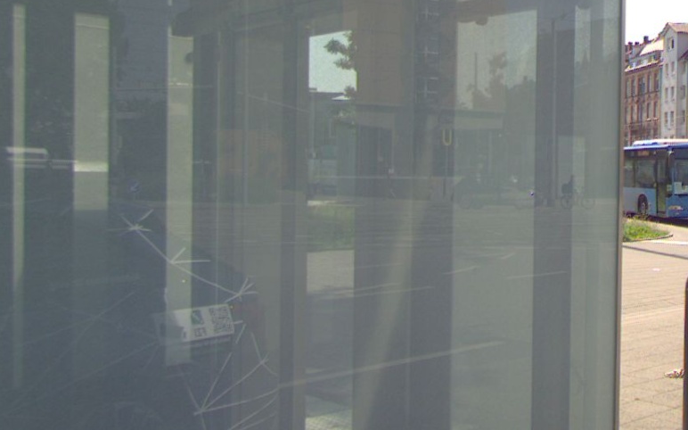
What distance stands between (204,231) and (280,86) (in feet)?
1.29

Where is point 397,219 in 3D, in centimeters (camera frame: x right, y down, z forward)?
(15, 1, 241)

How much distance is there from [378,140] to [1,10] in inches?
38.0

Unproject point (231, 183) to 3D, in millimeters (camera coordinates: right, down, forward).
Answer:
(-253, -73, 2107)

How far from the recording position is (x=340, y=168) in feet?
7.53

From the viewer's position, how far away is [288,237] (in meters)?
2.19

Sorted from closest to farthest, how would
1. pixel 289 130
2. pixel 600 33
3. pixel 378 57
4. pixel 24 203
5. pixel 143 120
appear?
pixel 24 203
pixel 143 120
pixel 289 130
pixel 378 57
pixel 600 33

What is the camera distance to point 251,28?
6.97ft

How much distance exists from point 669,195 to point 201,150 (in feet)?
100

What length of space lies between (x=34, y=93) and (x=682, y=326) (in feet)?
26.3

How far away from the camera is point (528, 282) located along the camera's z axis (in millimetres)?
11846

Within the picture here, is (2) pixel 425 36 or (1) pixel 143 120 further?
(2) pixel 425 36

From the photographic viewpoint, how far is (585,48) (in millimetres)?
2878

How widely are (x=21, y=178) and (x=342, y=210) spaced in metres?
0.77

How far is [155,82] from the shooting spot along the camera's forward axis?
1.92 meters

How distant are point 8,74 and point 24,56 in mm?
53

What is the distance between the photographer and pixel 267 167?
216 centimetres

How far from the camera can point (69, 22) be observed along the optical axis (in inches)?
73.4

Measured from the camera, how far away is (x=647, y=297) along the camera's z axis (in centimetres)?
1081

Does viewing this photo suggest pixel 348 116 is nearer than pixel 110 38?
No

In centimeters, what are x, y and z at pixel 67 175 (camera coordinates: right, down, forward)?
(-54, -8, 187)

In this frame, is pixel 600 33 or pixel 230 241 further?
pixel 600 33

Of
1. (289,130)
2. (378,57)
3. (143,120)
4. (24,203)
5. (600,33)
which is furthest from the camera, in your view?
(600,33)
